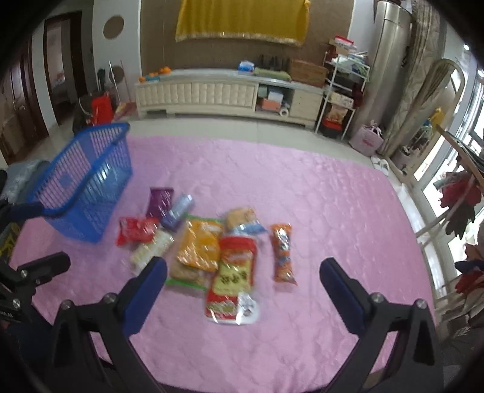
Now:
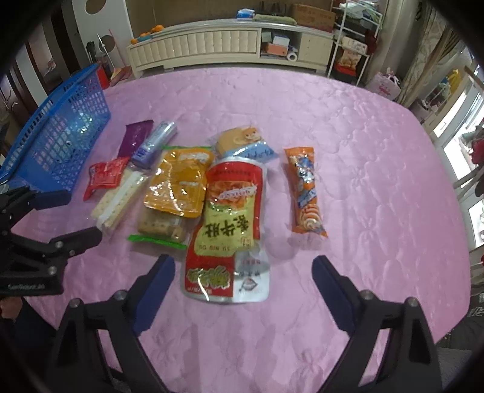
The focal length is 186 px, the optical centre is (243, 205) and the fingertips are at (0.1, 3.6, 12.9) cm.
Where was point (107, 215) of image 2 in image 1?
[145, 263]
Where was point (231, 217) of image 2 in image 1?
[237, 272]
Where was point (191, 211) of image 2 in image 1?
[211, 267]
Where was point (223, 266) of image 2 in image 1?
[231, 301]
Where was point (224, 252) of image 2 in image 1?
[232, 293]
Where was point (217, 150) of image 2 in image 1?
[226, 225]
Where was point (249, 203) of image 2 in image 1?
[248, 264]
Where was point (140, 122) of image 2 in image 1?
[163, 188]
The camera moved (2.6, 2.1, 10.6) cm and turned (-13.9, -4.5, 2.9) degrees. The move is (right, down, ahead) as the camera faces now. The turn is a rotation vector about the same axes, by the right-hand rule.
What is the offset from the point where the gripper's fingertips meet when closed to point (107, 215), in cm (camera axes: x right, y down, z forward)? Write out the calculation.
In image 1: (145, 263)
Lens distortion: too large to triangulate
Depth ≈ 16.5 cm
Right of the camera ≈ -15.0 cm
Down from the camera ≈ 1.2 cm
Offset = (right, down, depth) − fingertips = (-15.0, 1.2, 16.5) − (0.1, 3.6, 12.9) = (-15.1, -2.4, 3.6) cm
Between the fingers? no
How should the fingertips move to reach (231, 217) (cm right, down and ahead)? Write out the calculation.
In image 1: (237, 272)
Lens distortion: small
With the camera's turn undone = (237, 272) rotated by (13.9, 4.5, -2.9) degrees = (254, 224)
Disparity in x = 254 − 231 = 23 px
Pixels from centre = 254 − 243 = 11 px
Depth = (focal length × move right − pixels from centre × move ahead) ÷ disparity = (186 × 2.6 − 11 × 10.6) ÷ 23 = (483.6 − 116.6) ÷ 23 = 367 ÷ 23 = 16.0 cm
Right of the camera = (x − centre x) × depth ÷ focal length = (231 − 243) × 16.0 ÷ 186 = -1.0 cm
Down from the camera = (y − centre y) × depth ÷ focal length = (217 − 205) × 16.0 ÷ 186 = 1.0 cm
Offset = (right, down, depth) − fingertips = (-1.0, 1.0, 16.0) − (0.1, 3.6, 12.9) = (-1.1, -2.6, 3.1) cm
Between the fingers? no
